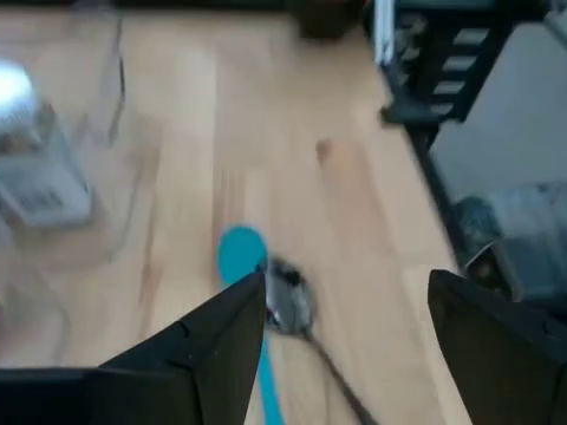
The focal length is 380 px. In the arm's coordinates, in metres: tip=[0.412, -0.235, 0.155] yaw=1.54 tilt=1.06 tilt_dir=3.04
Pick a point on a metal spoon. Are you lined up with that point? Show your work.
Metal spoon: at (288, 294)
Going straight down, the gripper lands at: (296, 413)
Error right in the picture ≈ -0.008 m
Error up in the picture ≈ 0.069 m
Picture right, in the arm's axes = (cos(yaw), sin(yaw)) = (cos(1.54), sin(1.54)) = (0.031, 1.000)
Picture up, in the arm's axes = (-sin(yaw), cos(yaw)) = (-1.000, 0.031)
Move = error right × picture right + error up × picture up = -0.008 × (0.031, 1.000) + 0.069 × (-1.000, 0.031) = (-0.069, -0.006) m
Target = tip + move = (0.412, -0.235) + (-0.069, -0.006) = (0.343, -0.241) m
Length of the move = √((-0.069)² + (-0.006)²) = 0.069 m
Lined up (within 0.02 m)? 0.069 ≥ 0.02, so no
